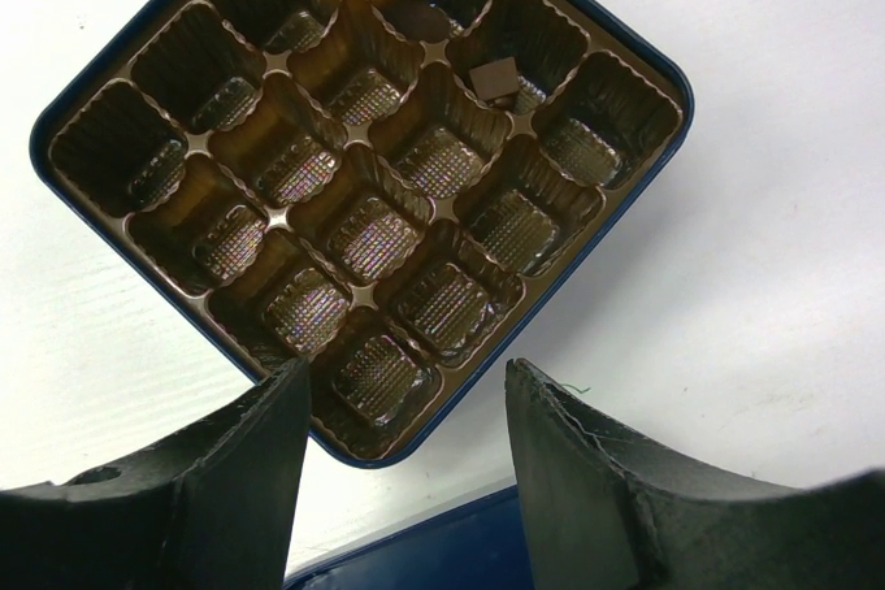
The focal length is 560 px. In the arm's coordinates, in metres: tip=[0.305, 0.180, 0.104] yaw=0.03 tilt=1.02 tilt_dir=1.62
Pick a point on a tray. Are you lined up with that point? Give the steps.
Tray: at (355, 212)
Going straight down, the gripper lands at: (413, 373)
Error right in the image ≈ -0.025 m
Error up in the image ≈ 0.069 m
Image right, in the arm's axes = (cos(yaw), sin(yaw)) = (cos(0.03), sin(0.03)) = (1.000, 0.030)
Image up, in the arm's axes = (-sin(yaw), cos(yaw)) = (-0.030, 1.000)
Move = error right · image right + error up · image up = -0.025 · (1.000, 0.030) + 0.069 · (-0.030, 1.000) = (-0.027, 0.068) m
Goal = tip + move = (0.305, 0.180) + (-0.027, 0.068) = (0.278, 0.248) m
Length of the move = √((-0.027)² + 0.068²) = 0.073 m
Lined up (within 0.02 m)? 0.073 ≥ 0.02, so no
